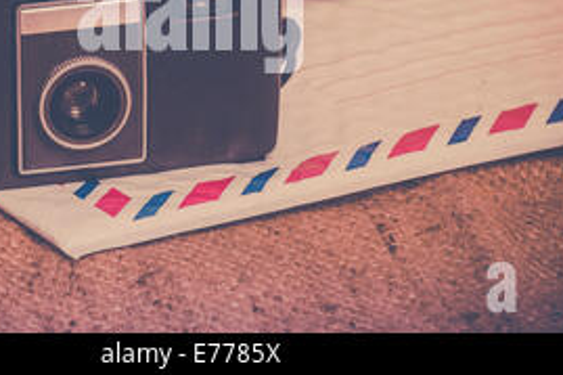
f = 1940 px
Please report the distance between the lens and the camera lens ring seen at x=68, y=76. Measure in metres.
Maybe 0.483 metres.

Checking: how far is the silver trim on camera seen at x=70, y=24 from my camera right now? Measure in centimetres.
Roughly 47.5 centimetres.

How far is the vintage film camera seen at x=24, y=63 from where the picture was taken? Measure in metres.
That's 0.477 metres.

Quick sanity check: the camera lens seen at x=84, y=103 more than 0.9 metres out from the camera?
Nope

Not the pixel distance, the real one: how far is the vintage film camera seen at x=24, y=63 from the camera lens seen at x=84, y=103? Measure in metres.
I'd say 0.025 metres.

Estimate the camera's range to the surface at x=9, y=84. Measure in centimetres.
Depth: 47.9 centimetres.

